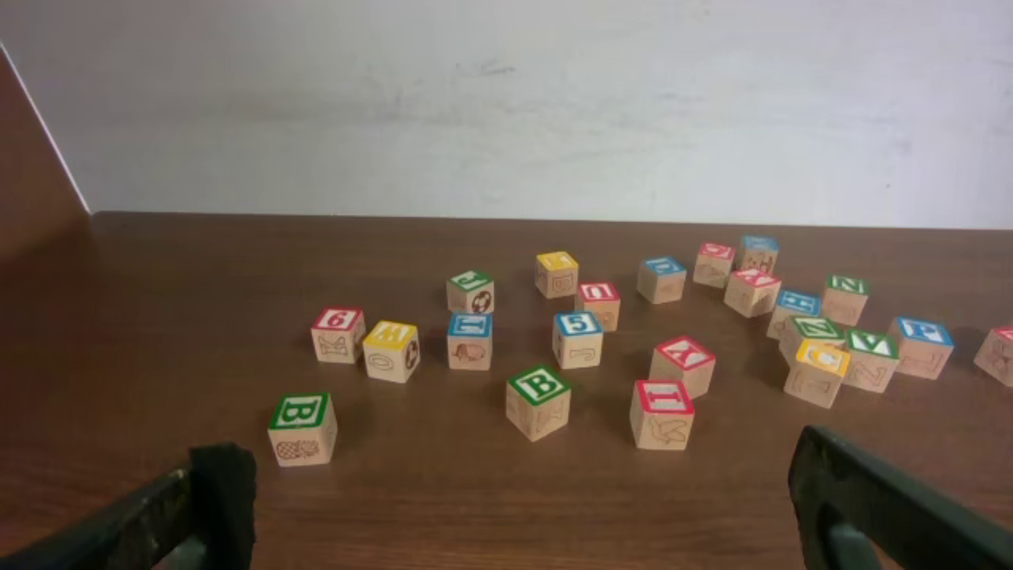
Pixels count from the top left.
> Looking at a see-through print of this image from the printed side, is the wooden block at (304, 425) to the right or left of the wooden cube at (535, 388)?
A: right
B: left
B
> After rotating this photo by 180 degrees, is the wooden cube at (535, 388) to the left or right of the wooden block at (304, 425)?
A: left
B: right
A
